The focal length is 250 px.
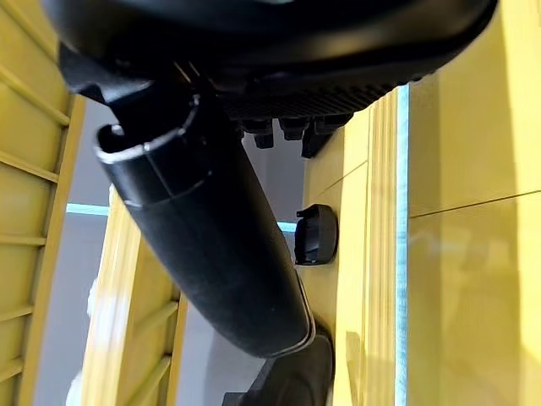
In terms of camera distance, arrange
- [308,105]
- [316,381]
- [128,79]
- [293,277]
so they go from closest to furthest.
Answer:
[128,79], [308,105], [293,277], [316,381]

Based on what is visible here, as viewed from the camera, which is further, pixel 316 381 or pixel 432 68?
pixel 316 381

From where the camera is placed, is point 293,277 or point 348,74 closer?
point 348,74

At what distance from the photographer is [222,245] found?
0.067 metres

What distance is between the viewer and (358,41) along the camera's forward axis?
46 millimetres

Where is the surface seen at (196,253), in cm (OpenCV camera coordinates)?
(-1.9, 1.1, 6.7)

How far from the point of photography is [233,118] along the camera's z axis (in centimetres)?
7.9

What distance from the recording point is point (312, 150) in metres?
0.790

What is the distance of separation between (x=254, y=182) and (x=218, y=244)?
0.068 feet

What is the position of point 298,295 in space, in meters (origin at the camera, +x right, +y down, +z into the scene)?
(0.011, 0.032, 0.095)

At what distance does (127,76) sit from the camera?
5.0 cm

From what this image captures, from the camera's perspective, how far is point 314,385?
1.349ft

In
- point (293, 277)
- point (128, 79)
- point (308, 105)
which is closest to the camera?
point (128, 79)

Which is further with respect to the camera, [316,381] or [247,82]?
[316,381]

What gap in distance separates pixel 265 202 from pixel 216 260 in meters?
0.023

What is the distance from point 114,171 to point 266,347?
0.255ft

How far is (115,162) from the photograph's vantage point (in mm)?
53

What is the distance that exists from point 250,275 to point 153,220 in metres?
0.031

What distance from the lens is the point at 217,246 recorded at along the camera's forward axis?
67 millimetres

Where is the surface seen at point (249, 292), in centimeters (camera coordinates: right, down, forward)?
(-0.6, 2.5, 7.7)

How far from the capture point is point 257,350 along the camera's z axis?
0.309 feet

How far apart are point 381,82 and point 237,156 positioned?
0.038 meters

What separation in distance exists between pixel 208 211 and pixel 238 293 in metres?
0.030
